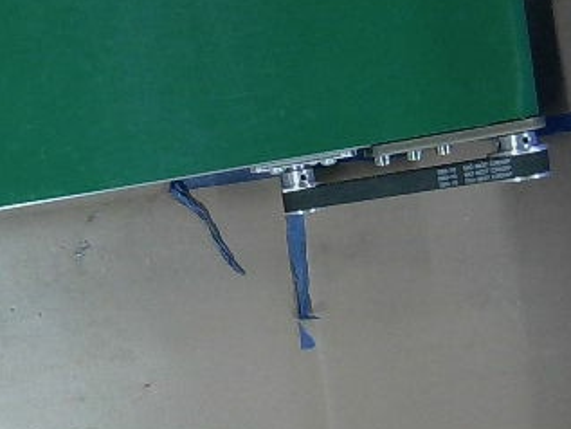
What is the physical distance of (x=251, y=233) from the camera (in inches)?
18.17

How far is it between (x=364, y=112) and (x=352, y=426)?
184 mm

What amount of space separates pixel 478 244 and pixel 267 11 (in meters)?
0.178

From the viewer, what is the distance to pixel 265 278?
1.520 ft

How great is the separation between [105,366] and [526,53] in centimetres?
27.0

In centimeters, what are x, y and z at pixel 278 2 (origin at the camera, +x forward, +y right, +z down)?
(38.5, -0.4, -9.6)

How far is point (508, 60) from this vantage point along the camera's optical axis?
393 millimetres

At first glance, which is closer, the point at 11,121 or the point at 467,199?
the point at 11,121

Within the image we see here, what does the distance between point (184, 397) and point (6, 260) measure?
12.6cm

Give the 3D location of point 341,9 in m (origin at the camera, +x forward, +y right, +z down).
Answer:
(0.387, 0.025, -0.092)

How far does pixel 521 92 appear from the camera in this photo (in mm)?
393

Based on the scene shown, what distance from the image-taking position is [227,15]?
384 millimetres

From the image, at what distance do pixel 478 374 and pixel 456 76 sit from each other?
175 mm

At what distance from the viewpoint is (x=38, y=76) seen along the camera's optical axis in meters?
0.379

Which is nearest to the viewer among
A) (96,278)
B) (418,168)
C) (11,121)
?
(11,121)

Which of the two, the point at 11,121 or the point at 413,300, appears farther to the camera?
the point at 413,300

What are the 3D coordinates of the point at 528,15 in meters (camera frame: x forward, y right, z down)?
(0.466, 0.128, -0.106)

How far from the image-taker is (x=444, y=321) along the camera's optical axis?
0.471m

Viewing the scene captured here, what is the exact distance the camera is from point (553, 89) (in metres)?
0.469

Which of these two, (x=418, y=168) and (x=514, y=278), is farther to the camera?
(x=514, y=278)

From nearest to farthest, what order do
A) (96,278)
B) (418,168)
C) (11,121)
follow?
(11,121), (418,168), (96,278)

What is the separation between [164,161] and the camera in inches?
15.10

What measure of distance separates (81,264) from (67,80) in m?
0.118
